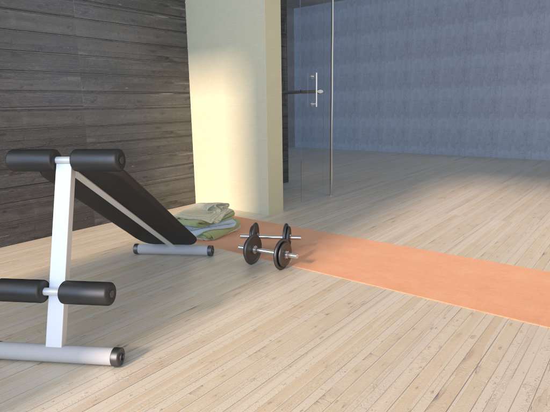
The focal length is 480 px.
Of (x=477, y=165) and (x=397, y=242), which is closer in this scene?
(x=397, y=242)

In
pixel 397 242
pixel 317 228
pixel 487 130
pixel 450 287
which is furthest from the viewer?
pixel 487 130

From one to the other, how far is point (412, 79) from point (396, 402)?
25.2 feet

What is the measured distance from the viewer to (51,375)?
1.63 meters

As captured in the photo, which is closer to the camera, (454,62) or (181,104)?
(181,104)

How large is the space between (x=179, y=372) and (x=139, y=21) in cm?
303

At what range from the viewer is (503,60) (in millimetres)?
7378

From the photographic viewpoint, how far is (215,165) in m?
4.21

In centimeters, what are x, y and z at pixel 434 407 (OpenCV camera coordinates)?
(48, 60, 143)

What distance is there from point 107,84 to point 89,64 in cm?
19

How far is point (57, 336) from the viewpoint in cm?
170

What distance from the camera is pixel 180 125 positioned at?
4210 mm

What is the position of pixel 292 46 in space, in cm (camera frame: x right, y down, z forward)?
(17, -158, 473)

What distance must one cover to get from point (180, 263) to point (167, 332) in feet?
2.88

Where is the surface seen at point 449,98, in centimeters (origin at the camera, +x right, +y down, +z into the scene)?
(293, -180, 797)

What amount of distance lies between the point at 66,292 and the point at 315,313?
1012 mm

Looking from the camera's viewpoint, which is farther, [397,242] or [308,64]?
[308,64]

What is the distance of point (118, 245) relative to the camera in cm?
314

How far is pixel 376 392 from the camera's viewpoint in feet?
4.94

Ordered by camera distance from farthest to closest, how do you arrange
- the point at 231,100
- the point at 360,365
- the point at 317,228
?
the point at 231,100
the point at 317,228
the point at 360,365

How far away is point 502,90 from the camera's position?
7452mm

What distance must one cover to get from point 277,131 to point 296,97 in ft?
3.45

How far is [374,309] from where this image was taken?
2111mm
